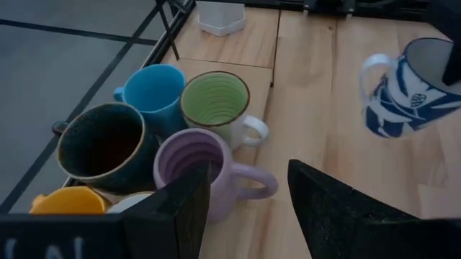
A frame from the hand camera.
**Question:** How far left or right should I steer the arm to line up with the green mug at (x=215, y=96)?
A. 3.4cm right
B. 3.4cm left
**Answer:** B

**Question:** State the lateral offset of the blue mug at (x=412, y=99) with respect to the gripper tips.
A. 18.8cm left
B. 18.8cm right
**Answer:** B

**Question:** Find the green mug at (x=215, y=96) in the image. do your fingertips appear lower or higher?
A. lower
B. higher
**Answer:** A

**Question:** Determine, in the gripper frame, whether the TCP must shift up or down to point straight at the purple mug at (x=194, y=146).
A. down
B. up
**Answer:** A

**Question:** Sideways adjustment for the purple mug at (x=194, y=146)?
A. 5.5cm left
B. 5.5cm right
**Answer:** A

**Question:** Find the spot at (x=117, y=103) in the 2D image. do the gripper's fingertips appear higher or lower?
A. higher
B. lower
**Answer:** B

